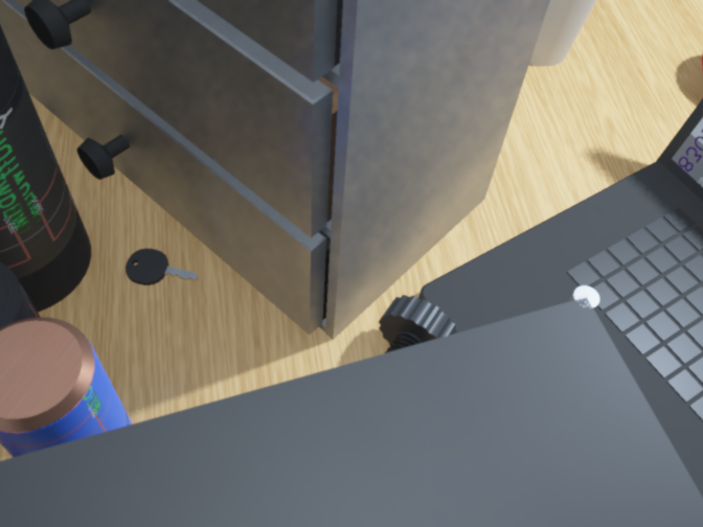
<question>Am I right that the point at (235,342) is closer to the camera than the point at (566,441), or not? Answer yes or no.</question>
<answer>No.</answer>
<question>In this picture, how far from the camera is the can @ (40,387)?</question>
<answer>About 305mm.</answer>
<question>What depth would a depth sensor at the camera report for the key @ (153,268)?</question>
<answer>About 493mm.</answer>
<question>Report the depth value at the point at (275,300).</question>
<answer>About 470mm.</answer>
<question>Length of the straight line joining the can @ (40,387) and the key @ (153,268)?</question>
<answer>About 194mm.</answer>
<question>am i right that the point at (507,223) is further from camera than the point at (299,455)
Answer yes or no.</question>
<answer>Yes.</answer>
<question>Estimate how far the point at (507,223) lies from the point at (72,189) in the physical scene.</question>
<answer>About 315mm.</answer>
